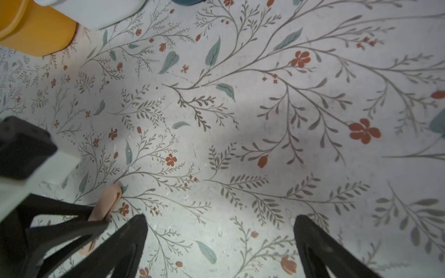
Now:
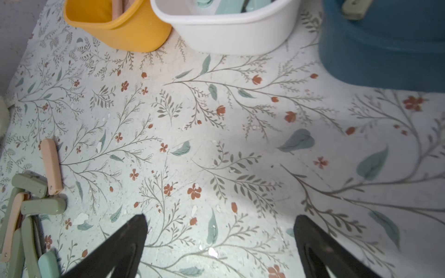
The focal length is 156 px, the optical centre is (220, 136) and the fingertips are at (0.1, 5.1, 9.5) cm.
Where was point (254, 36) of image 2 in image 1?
out of view
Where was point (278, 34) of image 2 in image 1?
out of view
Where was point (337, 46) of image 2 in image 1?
out of view
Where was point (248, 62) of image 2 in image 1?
[131, 22]
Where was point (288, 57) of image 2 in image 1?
[155, 5]
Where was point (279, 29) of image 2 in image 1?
out of view
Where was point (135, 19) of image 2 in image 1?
[29, 18]
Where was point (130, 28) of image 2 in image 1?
[32, 28]
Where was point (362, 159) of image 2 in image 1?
[207, 53]
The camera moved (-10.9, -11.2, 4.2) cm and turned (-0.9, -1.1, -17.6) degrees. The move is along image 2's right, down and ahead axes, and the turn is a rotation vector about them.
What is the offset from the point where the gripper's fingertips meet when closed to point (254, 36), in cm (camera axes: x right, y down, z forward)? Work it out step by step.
In image 1: out of view, so can't triangulate
Depth ≈ 15.4 cm
Right of the camera ≈ 3.4 cm
Down from the camera ≈ -9.2 cm
From the fingertips = (right, down, depth) − fingertips = (3.4, -9.2, 15.4) − (0.1, 5.1, 9.5) = (3.3, -14.3, 5.9) cm
Is that point where the fingertips would close? no
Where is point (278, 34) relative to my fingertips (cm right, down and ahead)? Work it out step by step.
In image 1: out of view, so can't triangulate
Depth ≈ 15.7 cm
Right of the camera ≈ 5.8 cm
Down from the camera ≈ -9.6 cm
From the fingertips = (right, down, depth) − fingertips = (5.8, -9.6, 15.7) − (0.1, 5.1, 9.5) = (5.7, -14.7, 6.2) cm
Is that point where the fingertips would close? no
